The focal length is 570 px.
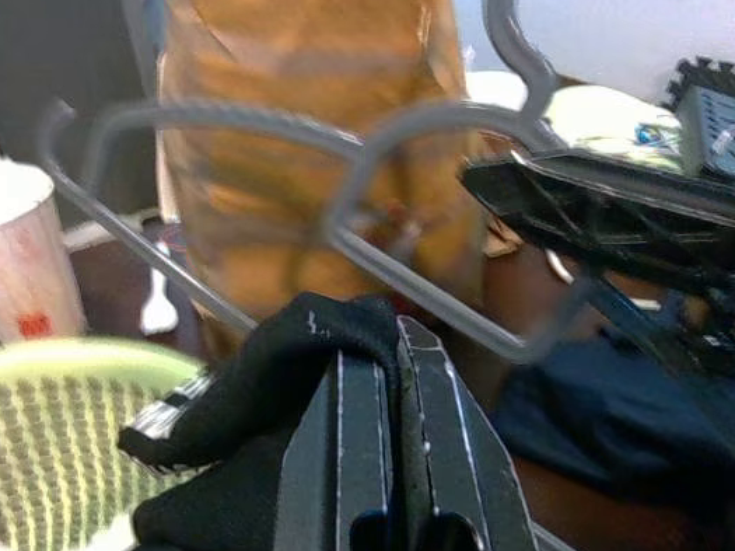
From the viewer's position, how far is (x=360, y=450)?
68 millimetres

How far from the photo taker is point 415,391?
0.08 metres

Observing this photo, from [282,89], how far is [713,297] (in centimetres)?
15.9

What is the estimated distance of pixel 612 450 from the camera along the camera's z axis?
298 millimetres

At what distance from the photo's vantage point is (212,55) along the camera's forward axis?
21.8cm

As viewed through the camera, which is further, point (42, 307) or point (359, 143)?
point (42, 307)

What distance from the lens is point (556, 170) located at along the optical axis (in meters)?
0.14

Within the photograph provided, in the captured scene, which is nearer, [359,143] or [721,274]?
[721,274]

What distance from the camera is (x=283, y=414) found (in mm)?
104

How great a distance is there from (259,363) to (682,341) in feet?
0.36

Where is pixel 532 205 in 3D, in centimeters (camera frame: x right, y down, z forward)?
(4.2, -1.8, 14.7)

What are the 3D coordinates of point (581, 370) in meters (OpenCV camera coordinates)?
(0.123, 0.055, 0.333)

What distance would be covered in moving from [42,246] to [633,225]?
1.172ft

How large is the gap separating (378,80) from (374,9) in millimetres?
26

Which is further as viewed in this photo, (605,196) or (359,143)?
(359,143)

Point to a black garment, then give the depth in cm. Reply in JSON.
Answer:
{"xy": [268, 391], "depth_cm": 10.0}

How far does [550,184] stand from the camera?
0.463 feet

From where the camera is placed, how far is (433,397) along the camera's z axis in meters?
0.07
